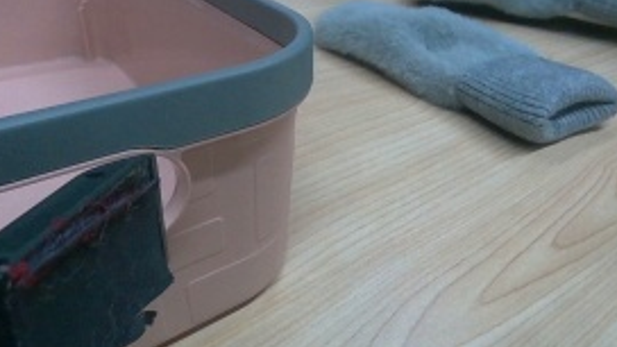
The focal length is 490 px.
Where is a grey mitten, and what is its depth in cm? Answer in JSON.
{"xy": [468, 69], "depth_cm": 30.5}
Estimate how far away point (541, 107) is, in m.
0.259
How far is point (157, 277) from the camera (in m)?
0.087
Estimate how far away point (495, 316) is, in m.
0.173
